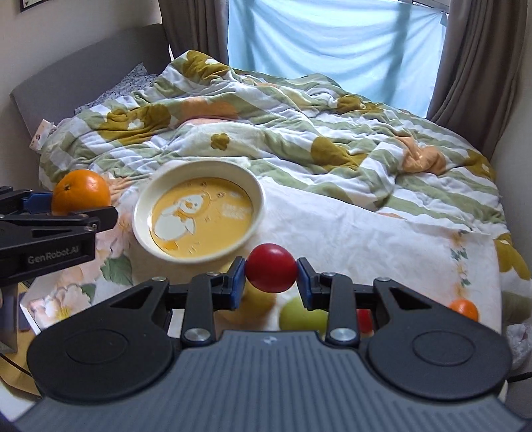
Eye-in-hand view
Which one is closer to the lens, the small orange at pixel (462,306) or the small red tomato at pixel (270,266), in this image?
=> The small red tomato.
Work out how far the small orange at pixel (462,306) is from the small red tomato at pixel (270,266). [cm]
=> 26.9 cm.
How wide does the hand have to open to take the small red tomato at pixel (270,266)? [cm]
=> 2.8 cm.
